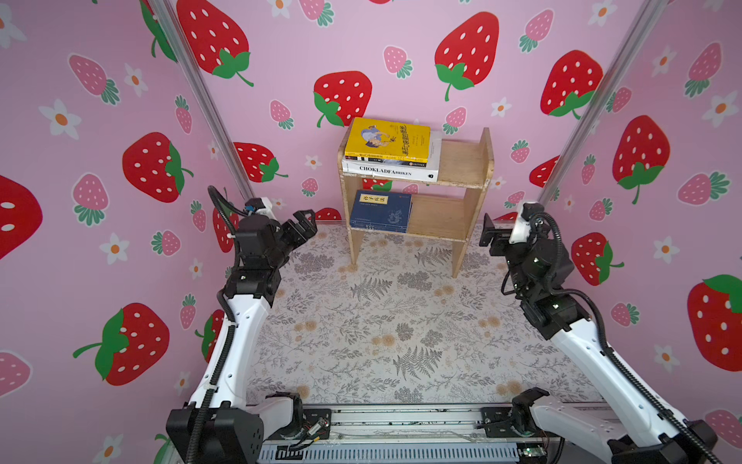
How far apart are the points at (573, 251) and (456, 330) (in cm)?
51.7
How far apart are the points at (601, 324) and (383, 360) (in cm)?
57.5
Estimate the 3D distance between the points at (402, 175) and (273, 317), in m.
0.639
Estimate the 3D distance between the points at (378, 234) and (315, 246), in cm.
26.8
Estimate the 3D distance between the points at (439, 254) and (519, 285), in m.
0.593
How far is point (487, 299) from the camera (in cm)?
100.9
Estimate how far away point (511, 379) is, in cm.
83.2
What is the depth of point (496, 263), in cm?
110.8
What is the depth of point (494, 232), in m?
0.612
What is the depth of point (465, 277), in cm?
106.5
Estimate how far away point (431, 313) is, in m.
0.970
